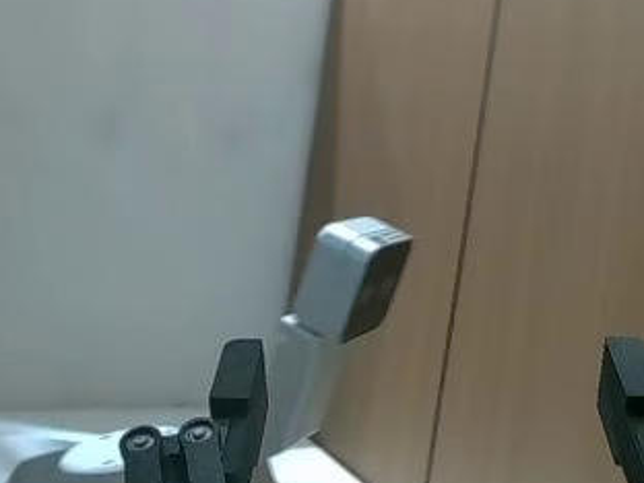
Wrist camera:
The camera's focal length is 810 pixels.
Tell me the distance from the camera to the point at 430,213.
Answer:
82.7 centimetres
depth from camera for the point at 405,217
Answer:
86.9 centimetres
The point at 529,440 vs the point at 195,275, which is nearer the lens?
Answer:
the point at 529,440
How do the point at 116,345 and the point at 609,475 compare, which is closer to the camera?
Answer:
the point at 609,475
From this vantage point, how far off is the point at 312,13?
Answer:
107.1 centimetres
